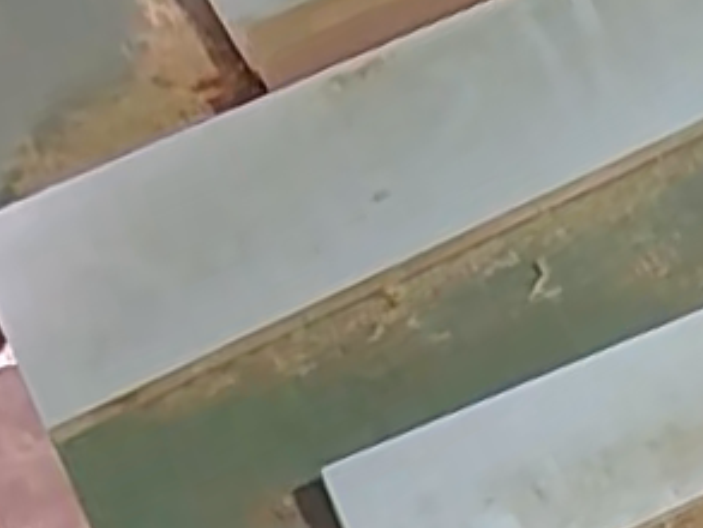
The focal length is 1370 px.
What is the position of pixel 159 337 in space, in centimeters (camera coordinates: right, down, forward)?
(-8.0, 3.1, 58.5)

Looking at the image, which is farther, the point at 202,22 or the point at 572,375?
the point at 202,22

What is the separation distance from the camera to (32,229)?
59.6 cm

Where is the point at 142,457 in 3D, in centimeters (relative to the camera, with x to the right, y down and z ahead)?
(-8.4, 7.9, 57.0)

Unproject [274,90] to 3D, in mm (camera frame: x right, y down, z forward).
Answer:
(-35, -79, 630)

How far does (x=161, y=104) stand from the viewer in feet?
2.139

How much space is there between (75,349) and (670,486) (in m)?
0.249

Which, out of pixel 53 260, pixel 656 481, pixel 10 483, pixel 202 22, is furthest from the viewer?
pixel 10 483

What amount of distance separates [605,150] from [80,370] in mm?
248

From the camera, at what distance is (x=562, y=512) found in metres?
0.529

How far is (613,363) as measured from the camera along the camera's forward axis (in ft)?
1.829

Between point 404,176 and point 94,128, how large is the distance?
0.155m

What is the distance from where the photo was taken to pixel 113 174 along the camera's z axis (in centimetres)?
60.8

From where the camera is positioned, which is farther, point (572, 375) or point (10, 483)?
point (10, 483)

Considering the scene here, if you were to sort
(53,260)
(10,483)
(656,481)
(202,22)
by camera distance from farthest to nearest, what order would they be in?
1. (10,483)
2. (202,22)
3. (53,260)
4. (656,481)

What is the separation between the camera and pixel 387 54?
25.01 inches

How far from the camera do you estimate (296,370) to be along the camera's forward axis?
0.587m

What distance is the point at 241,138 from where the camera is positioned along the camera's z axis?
0.609 metres

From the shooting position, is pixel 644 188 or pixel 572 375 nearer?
pixel 572 375

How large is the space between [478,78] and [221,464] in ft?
0.673

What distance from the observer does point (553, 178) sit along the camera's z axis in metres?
0.608

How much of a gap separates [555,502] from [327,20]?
0.777 ft

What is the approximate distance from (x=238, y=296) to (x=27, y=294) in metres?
0.086
